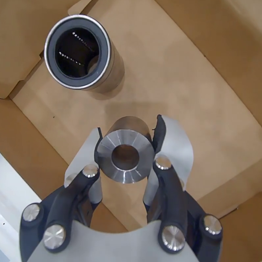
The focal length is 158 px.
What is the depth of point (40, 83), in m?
0.19
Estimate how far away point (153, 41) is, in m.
0.16
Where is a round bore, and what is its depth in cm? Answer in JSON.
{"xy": [124, 158], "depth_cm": 10.3}
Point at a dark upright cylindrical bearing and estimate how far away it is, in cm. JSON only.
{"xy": [78, 52], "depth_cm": 13.2}
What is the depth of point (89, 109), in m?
0.19
